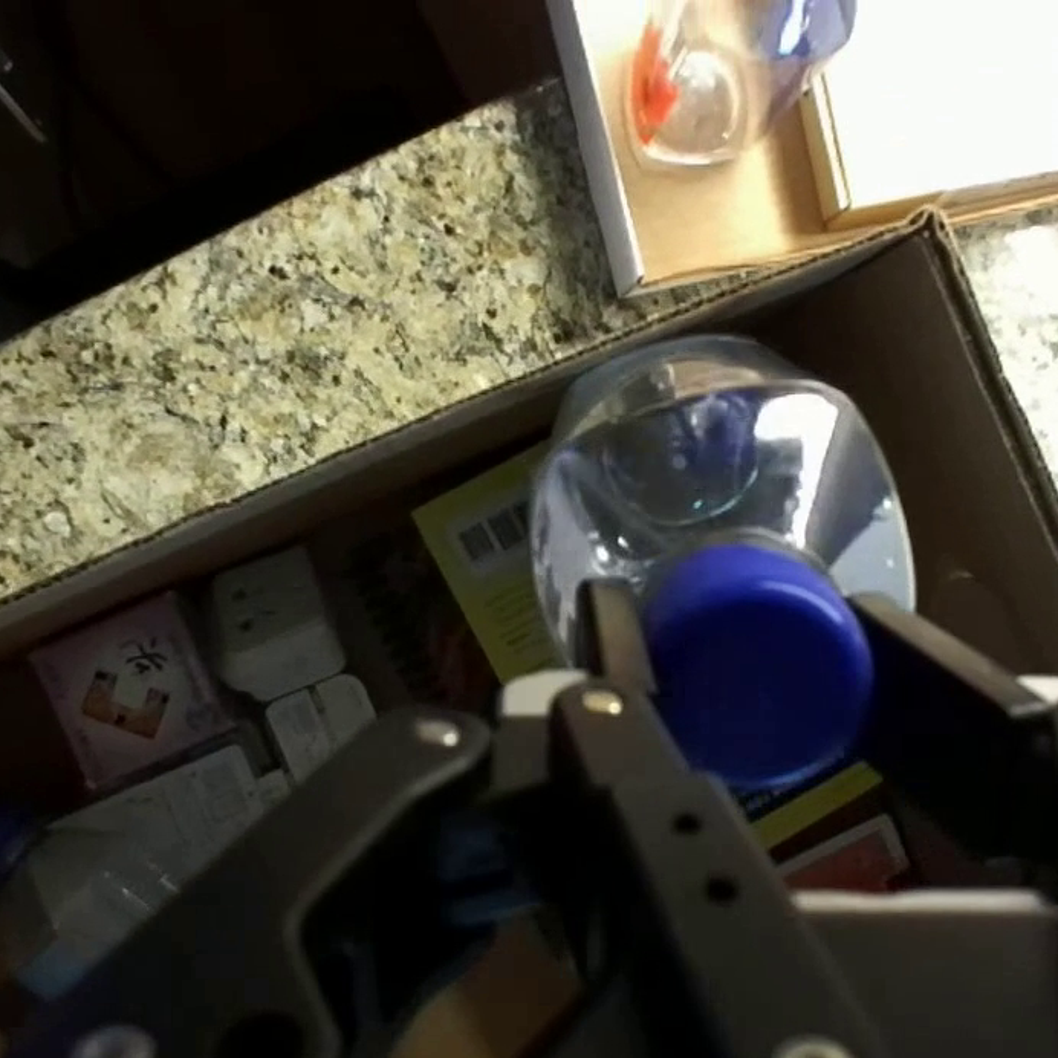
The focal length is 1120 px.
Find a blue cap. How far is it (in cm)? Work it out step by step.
Location: (759, 652)
Edge pixels: (741, 545), (781, 785)
Span in pixels = sqrt((781 - 741)^2 + (785 - 545)^2) = 243 px
Actual span ≈ 3.4 cm
Depth = focal length * actual span / span in pixels = 1120 * 3.4 / 243 = 15.7 cm
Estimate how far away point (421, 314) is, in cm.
52.4
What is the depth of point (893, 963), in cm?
8.9
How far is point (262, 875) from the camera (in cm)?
9.7
